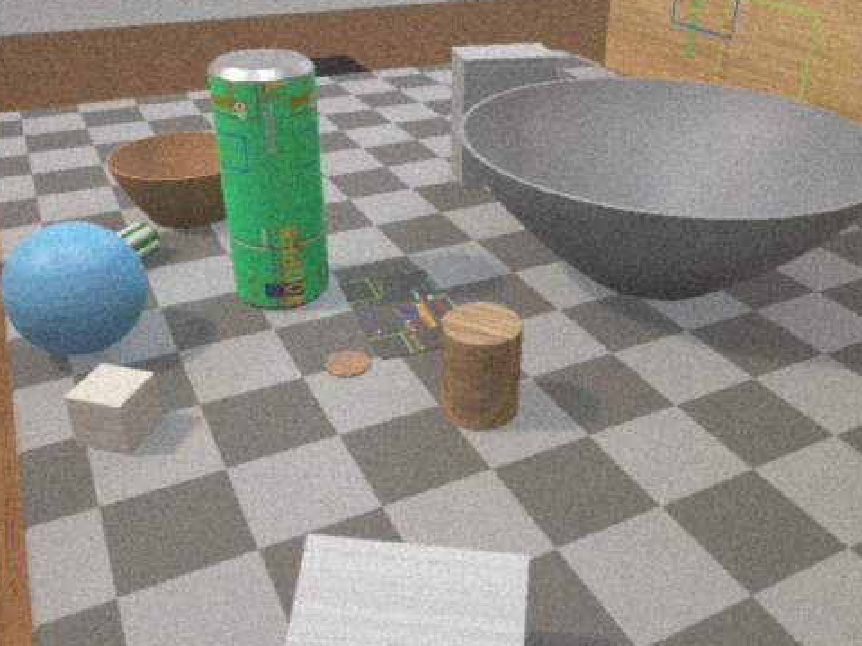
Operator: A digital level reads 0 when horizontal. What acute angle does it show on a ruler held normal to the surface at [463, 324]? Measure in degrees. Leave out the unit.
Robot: 90
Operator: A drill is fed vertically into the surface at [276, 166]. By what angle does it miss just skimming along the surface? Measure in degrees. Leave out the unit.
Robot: 0
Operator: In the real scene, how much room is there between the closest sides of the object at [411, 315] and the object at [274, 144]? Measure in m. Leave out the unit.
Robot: 0.007
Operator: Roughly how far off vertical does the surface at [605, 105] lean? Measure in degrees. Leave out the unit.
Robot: 32
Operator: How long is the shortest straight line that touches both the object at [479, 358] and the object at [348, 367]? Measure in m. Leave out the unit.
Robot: 0.045
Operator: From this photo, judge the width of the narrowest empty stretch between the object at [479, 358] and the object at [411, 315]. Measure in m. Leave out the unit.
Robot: 0.036
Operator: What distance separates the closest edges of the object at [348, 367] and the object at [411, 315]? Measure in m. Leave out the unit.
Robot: 0.006
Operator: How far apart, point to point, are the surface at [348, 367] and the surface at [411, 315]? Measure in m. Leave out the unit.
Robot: 0.061
